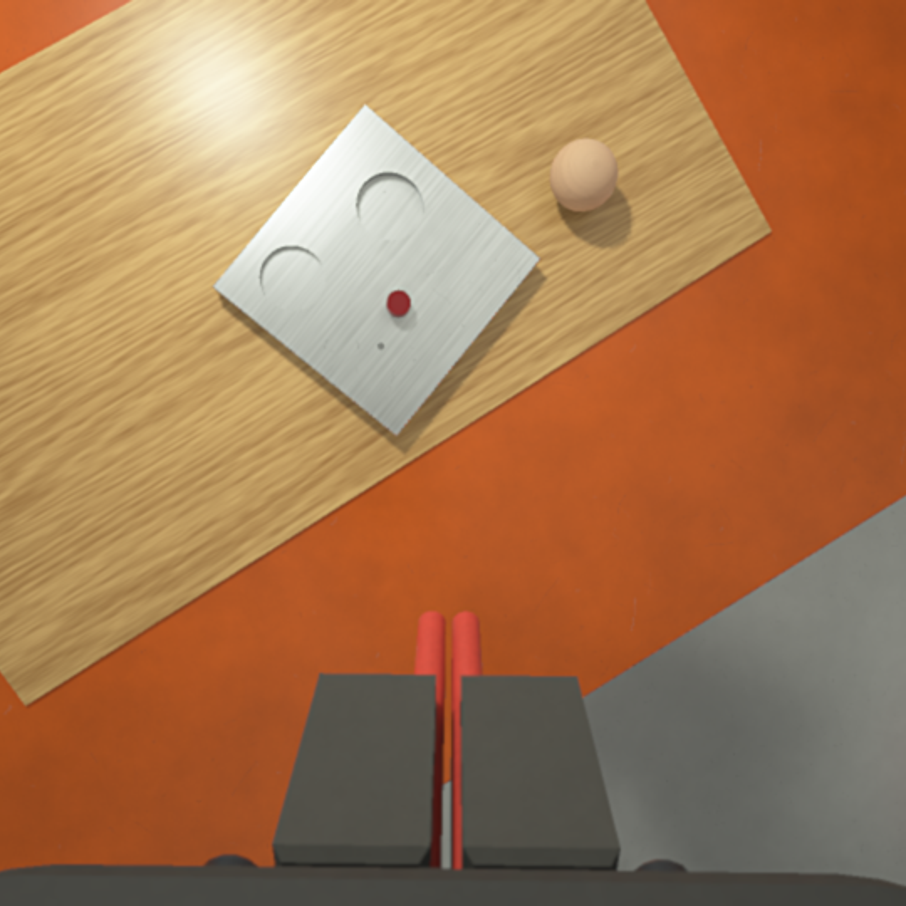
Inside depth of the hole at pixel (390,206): 5 mm
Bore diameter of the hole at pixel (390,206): 39 mm
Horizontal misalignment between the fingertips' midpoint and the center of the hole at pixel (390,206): 164 mm
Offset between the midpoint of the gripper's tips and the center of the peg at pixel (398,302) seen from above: 106 mm
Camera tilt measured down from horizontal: 83°
